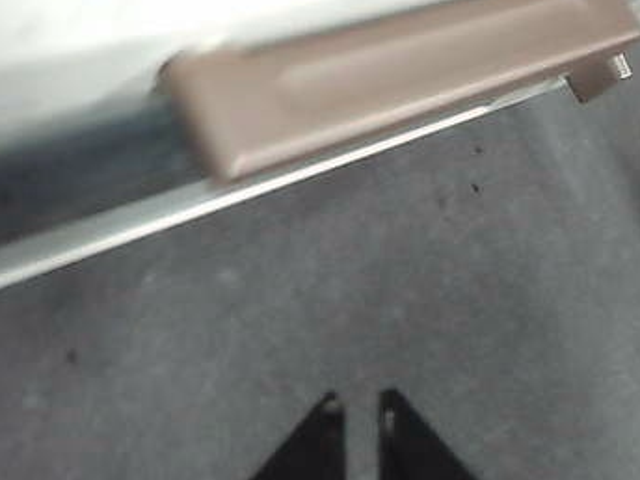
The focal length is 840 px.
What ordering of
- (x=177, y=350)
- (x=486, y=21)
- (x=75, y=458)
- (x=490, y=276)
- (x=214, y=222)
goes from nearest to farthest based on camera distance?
(x=486, y=21)
(x=75, y=458)
(x=177, y=350)
(x=214, y=222)
(x=490, y=276)

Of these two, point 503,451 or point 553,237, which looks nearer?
point 503,451

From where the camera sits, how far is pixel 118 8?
0.157 m

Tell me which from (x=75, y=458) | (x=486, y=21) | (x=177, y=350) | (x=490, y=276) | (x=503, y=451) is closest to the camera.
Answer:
(x=486, y=21)

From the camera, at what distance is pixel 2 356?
325 mm

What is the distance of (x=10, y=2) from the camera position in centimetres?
14.9

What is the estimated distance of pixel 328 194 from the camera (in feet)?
1.322

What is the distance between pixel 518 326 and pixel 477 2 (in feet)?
0.805

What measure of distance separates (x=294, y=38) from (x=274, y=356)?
0.668 ft

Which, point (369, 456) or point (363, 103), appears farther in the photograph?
point (369, 456)

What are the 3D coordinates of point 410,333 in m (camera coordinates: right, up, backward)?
(0.043, -0.044, -0.398)

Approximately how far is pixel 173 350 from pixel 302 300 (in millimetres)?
62

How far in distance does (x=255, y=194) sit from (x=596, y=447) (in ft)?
0.699

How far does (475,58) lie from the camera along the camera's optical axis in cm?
20.3

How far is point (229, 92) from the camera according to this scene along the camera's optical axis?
6.87 inches

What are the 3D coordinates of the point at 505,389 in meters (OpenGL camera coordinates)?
(0.090, -0.073, -0.411)

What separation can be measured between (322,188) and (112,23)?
0.250 m

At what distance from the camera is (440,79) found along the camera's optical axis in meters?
0.196

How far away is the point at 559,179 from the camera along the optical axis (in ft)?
1.532

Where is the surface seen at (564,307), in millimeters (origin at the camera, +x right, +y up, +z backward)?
(129, -36, -441)

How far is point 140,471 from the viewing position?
33.3 centimetres

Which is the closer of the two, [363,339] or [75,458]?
[75,458]

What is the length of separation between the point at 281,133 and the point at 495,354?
269mm
